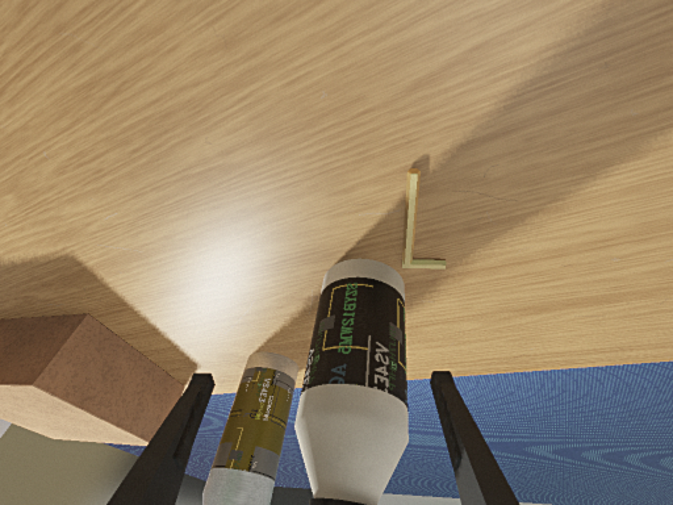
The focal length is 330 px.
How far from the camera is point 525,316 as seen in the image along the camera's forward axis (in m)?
0.220

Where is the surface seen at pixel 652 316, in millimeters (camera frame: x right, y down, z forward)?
(198, 40, 204)

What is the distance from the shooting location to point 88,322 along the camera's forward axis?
0.961 ft

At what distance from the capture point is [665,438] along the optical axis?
181.6 cm

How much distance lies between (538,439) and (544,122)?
2.597m

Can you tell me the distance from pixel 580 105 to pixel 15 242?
344mm

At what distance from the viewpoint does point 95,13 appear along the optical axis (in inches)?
4.85

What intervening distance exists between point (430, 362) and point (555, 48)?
0.235 meters

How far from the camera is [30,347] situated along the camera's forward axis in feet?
0.919

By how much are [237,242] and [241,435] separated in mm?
159

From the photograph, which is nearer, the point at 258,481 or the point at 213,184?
the point at 213,184

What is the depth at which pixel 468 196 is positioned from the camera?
0.523 feet

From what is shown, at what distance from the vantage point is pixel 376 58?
0.401 feet

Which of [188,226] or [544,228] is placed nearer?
[544,228]

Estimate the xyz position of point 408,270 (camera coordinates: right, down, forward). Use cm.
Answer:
(4.4, 1.1, 20.2)

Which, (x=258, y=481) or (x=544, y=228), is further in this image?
(x=258, y=481)

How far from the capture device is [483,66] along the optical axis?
120 mm
